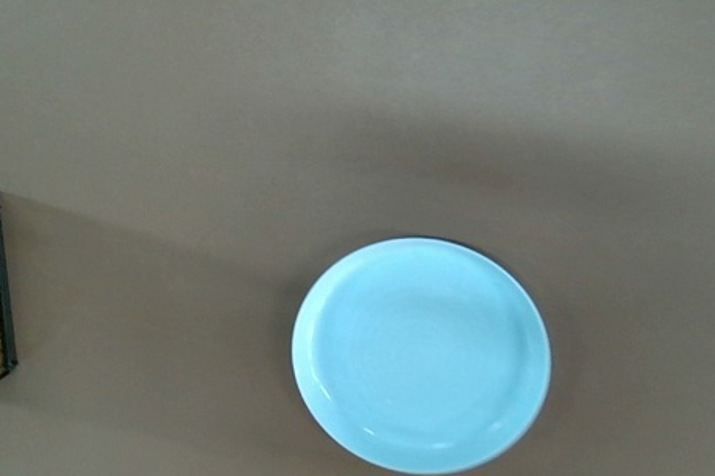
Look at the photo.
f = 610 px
The light blue plate at (420, 353) appears at a camera distance of 0.450 meters.
The physical width of the light blue plate at (420, 353) comes out to 0.187 meters.
